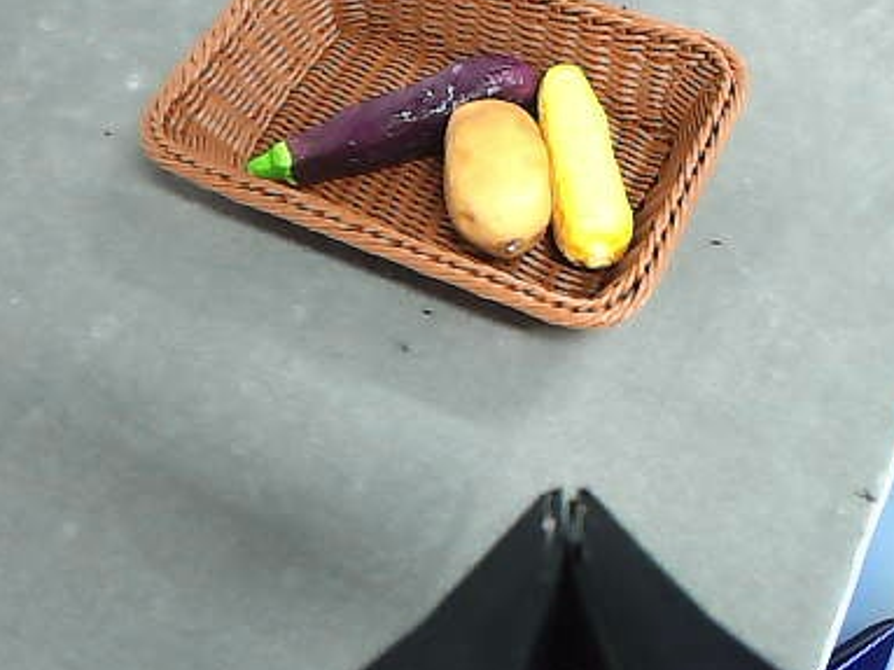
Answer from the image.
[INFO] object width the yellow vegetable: 3.7 cm
